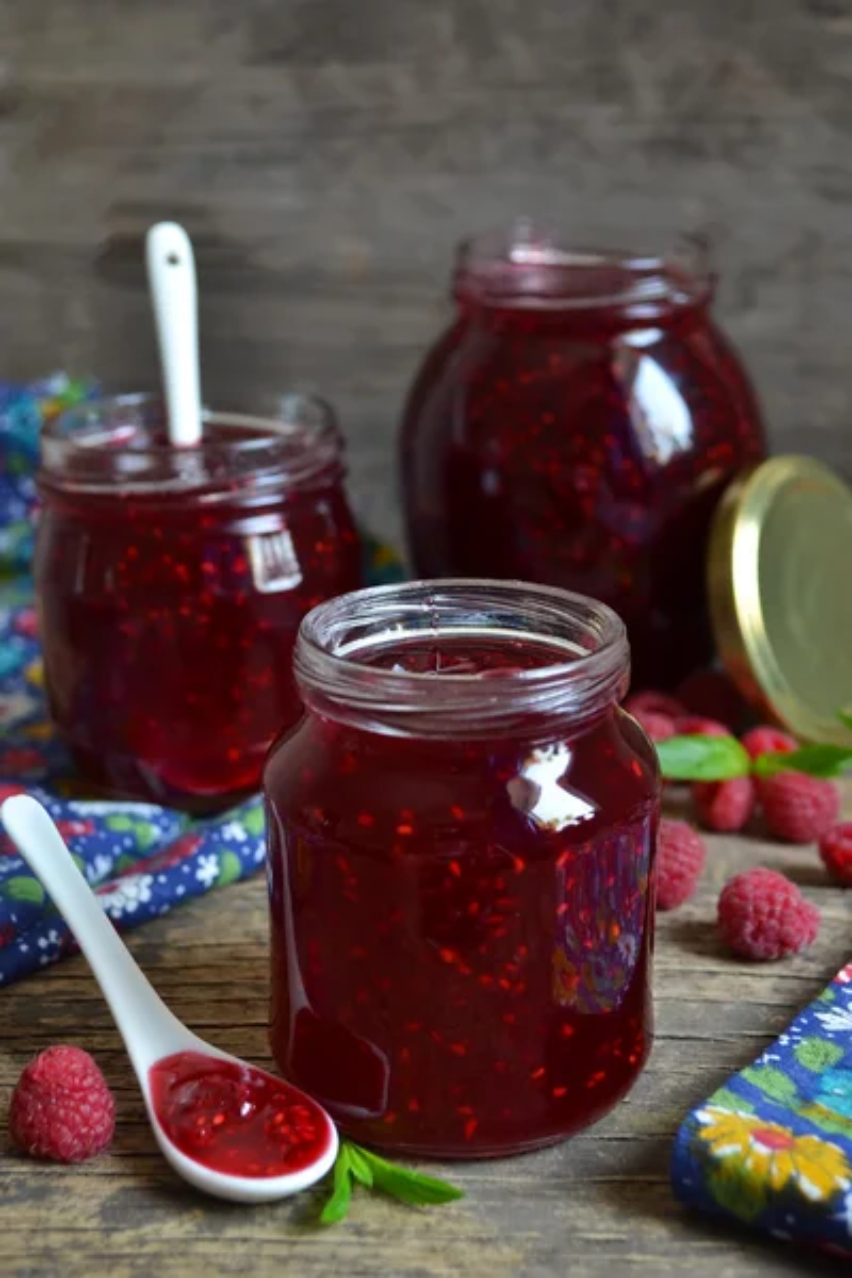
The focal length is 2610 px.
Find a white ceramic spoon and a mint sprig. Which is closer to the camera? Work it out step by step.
White ceramic spoon: at (175, 329), depth: about 63.4 cm
Mint sprig: at (382, 1181), depth: about 48.2 cm
Comparison: 48.2 < 63.4
Answer: mint sprig
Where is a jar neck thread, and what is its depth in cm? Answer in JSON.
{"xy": [461, 618], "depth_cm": 53.9}
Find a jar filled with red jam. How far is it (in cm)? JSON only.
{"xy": [461, 867], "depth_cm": 47.8}
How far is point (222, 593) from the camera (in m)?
0.62
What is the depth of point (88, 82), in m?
0.80
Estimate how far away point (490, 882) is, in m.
0.48
